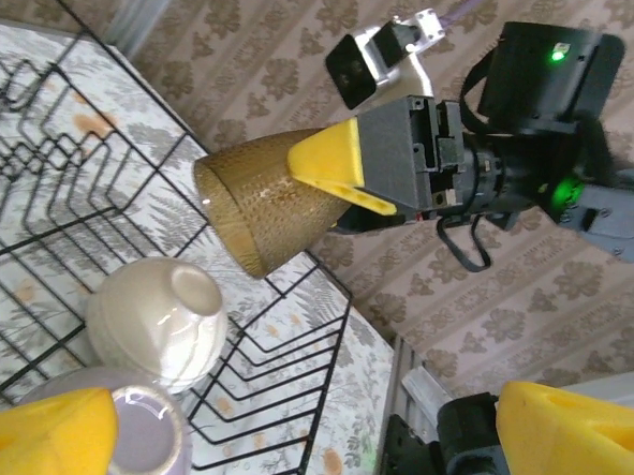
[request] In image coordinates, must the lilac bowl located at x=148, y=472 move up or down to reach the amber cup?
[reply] Up
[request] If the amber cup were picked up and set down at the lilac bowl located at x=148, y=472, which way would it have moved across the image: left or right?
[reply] Left
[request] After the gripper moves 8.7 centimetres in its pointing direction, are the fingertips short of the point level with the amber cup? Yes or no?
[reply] Yes
